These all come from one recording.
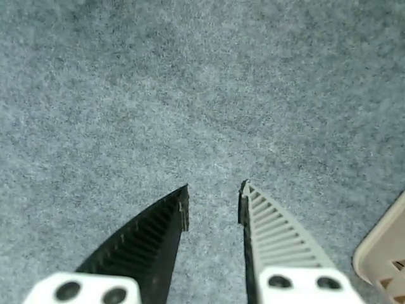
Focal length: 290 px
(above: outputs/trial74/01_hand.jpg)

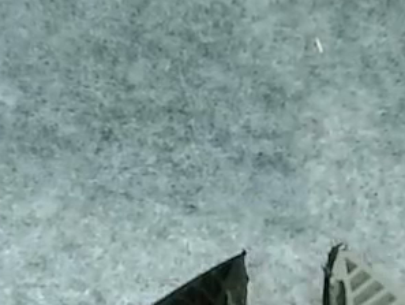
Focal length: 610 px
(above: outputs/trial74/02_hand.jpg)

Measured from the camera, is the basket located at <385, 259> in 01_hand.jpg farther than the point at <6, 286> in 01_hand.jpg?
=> no
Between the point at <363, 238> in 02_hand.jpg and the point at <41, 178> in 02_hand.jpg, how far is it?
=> 7.0 cm
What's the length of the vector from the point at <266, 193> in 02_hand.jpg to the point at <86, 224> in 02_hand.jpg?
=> 4.0 cm
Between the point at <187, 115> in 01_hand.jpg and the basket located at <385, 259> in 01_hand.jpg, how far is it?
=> 15.7 cm
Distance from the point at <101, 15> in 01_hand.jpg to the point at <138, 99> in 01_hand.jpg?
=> 5.6 cm
